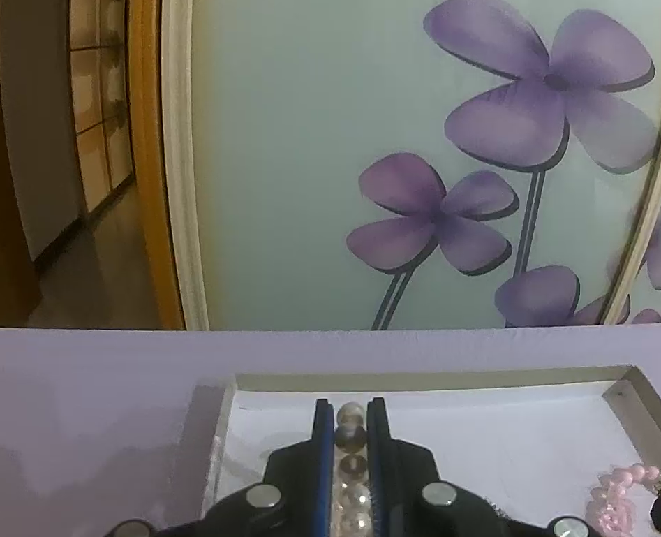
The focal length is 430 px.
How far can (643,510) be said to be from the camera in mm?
179

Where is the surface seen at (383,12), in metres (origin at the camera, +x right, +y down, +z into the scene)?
(0.066, -0.343, 0.495)

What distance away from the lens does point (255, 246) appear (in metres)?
0.66

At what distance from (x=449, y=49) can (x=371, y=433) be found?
1.865 ft

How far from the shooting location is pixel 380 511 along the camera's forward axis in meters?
0.07

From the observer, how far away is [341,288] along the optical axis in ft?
2.31

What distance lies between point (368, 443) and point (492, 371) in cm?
19.0

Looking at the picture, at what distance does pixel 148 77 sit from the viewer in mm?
488

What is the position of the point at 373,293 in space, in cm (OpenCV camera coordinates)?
(7.2, 4.2, 71.3)

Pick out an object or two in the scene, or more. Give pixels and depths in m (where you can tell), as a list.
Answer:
- white tray (641,410): 0.242 m
- white pearl bracelet (350,515)

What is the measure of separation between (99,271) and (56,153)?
0.69m

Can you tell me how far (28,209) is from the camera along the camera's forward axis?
63.19 inches

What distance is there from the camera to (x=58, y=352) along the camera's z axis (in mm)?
287

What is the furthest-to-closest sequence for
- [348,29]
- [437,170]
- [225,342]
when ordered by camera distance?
[437,170] → [348,29] → [225,342]

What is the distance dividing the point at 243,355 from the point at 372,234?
395 millimetres

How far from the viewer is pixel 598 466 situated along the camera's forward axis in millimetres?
213

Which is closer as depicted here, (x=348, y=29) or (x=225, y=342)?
(x=225, y=342)
